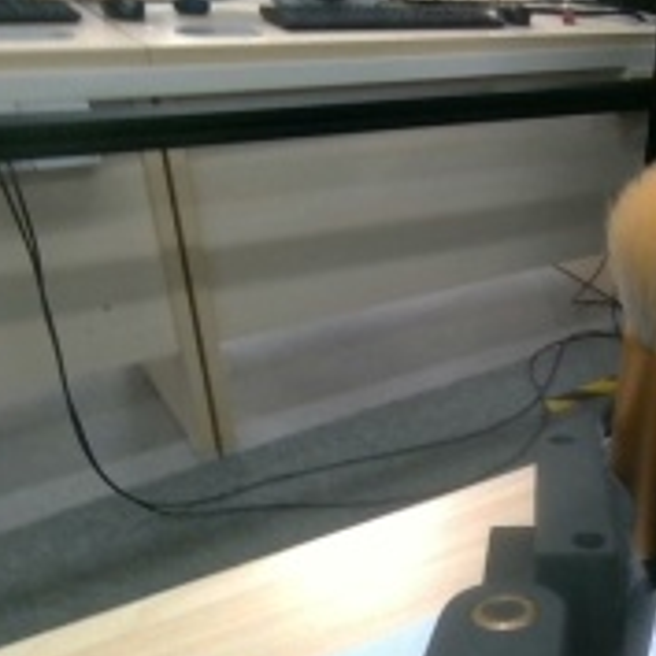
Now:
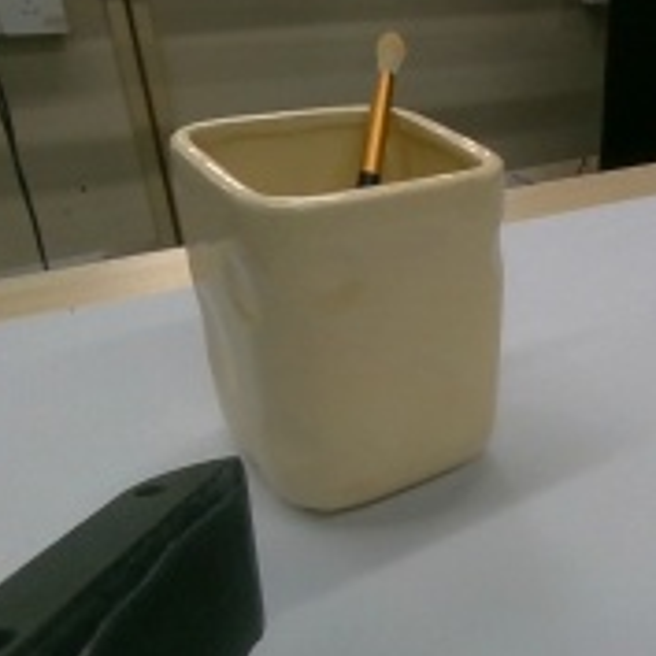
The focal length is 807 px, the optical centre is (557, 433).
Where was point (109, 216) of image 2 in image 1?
[132, 334]
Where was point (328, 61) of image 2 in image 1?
[358, 173]
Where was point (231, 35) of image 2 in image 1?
[262, 153]
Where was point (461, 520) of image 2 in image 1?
out of view
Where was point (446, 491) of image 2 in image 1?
out of view
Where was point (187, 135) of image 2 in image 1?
out of view
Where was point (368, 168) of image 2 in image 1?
out of view
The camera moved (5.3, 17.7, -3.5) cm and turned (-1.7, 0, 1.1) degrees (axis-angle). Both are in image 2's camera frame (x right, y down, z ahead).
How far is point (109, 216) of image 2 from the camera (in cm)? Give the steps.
Match in image 1: (132, 334)
Lens distortion: small
Corrected for the turn = (132, 334) rotated by (1.7, 0, -1.1) degrees = (128, 318)
Shift in y = 318 - 216 = 102 px
Pixels from centre = 318 - 433 = -115 px
Depth = (focal length * move down - pixels from centre * move ahead) / shift = (807 * 17.7 - (-115) * (-3.5)) / 102 = (14283.9 - 402.5) / 102 = 13881.4 / 102 = 136.1 cm
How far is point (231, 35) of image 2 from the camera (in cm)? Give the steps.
Match in image 1: (262, 153)
Lens distortion: small
Corrected for the turn = (262, 153) rotated by (1.7, 0, -1.1) degrees = (253, 132)
Shift in y = 132 - 35 = 97 px
Pixels from centre = 132 - 433 = -301 px
Depth = (focal length * move down - pixels from centre * move ahead) / shift = (807 * 17.7 - (-301) * (-3.5)) / 97 = (14283.9 - 1053.5) / 97 = 13230.4 / 97 = 136.4 cm
